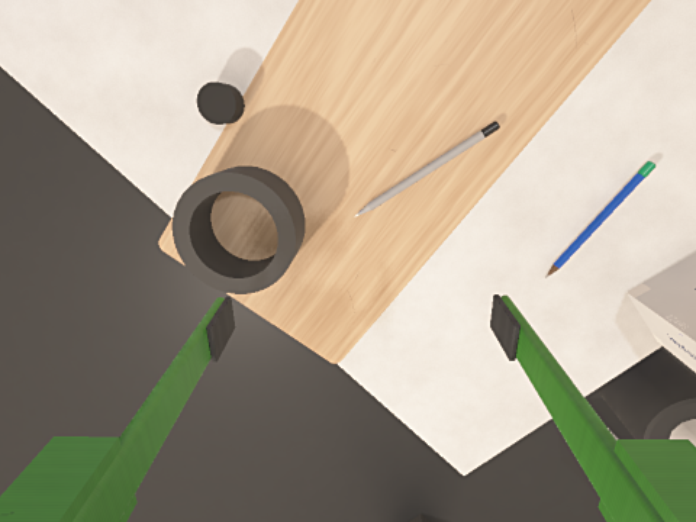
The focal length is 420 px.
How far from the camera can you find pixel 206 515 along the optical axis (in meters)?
1.730

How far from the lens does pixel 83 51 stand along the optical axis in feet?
1.169

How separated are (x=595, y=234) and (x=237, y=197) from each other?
32.8 cm

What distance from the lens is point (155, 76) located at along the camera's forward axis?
35.9 centimetres

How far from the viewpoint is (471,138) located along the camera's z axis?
1.145 ft

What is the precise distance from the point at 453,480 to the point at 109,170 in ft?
5.282

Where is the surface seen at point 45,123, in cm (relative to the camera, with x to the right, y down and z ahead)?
(-90.6, -41.0, 124.3)

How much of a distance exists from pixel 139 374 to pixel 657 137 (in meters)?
1.638

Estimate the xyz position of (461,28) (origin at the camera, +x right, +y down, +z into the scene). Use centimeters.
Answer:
(9.0, -18.3, 32.9)

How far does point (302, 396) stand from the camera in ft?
4.917

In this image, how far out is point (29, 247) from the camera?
54.42 inches

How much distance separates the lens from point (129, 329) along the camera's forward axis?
146.0 cm

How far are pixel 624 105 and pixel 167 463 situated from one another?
186.4 cm

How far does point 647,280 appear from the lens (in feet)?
1.263
